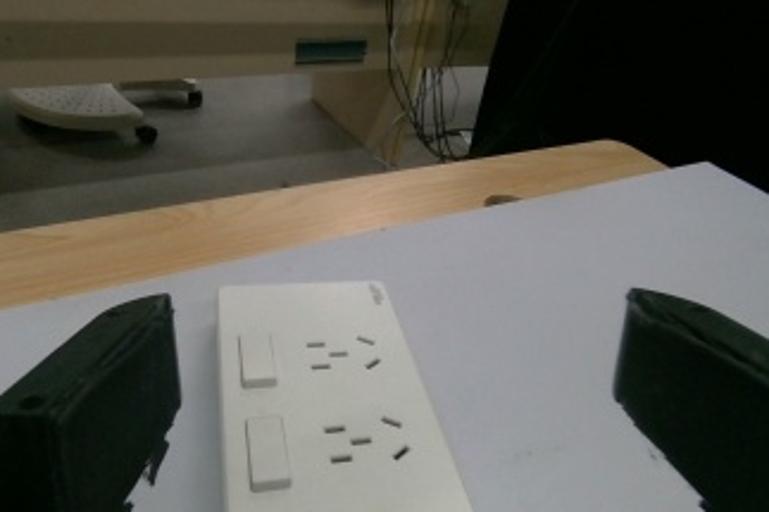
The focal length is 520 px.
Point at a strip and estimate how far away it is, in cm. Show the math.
Location: (339, 439)
Endpoints: (223, 432), (437, 425)
Apparent span = √((437 - 223)² + (432 - 425)²) = 214 px
Actual span ≈ 8.5 cm
Depth = focal length × actual span / apparent span = 520 × 8.5 / 214 = 20.7 cm
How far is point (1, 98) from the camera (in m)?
1.75
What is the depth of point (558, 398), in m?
0.26
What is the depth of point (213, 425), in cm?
22.4
